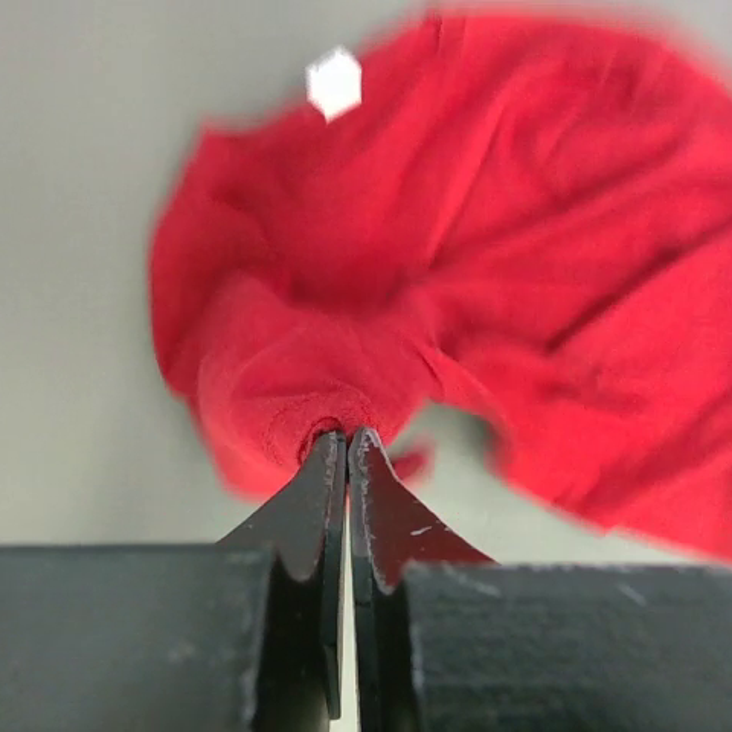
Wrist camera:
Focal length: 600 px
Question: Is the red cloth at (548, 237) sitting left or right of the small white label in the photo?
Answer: right

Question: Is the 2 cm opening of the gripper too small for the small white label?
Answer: yes

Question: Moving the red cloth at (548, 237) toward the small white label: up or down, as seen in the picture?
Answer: up

